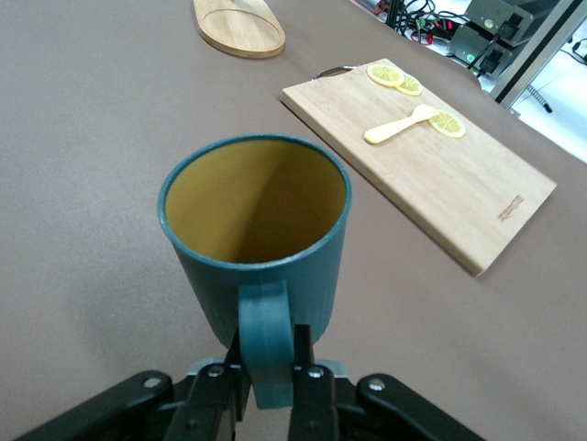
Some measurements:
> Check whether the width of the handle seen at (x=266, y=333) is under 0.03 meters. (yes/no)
yes
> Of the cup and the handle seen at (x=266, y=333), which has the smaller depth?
the handle
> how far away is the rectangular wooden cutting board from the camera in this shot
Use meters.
0.437 meters
